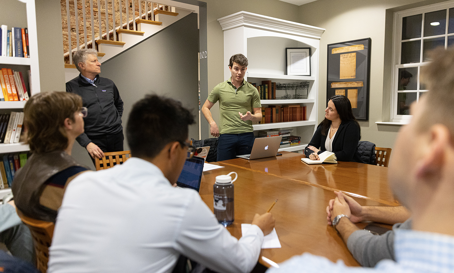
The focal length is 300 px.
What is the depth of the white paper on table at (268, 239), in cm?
116.4
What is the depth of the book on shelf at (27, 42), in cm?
246.9
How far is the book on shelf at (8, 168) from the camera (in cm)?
247.3
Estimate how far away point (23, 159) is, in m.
2.545
